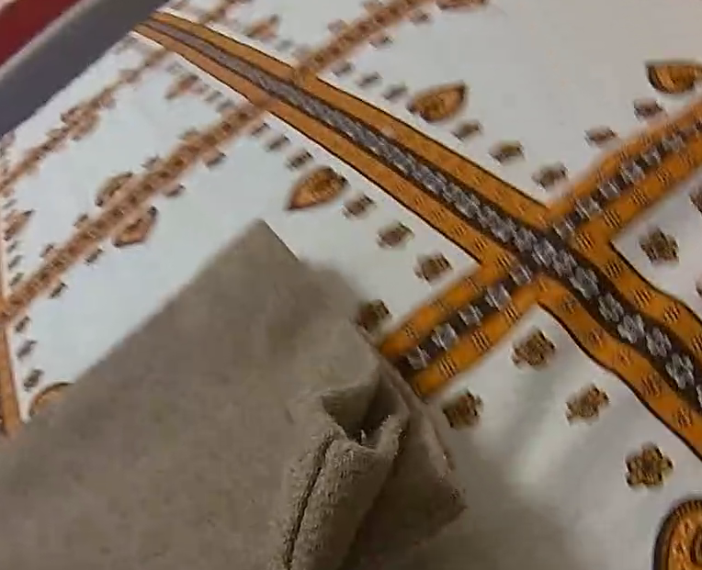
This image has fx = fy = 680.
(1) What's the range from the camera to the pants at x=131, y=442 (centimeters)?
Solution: 22 cm
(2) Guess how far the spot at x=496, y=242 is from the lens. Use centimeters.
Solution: 22 cm
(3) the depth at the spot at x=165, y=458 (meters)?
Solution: 0.21 m
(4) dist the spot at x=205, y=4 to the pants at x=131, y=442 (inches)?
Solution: 17 in
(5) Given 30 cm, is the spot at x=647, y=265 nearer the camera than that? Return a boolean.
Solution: true
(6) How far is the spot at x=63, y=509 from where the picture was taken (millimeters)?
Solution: 207 mm
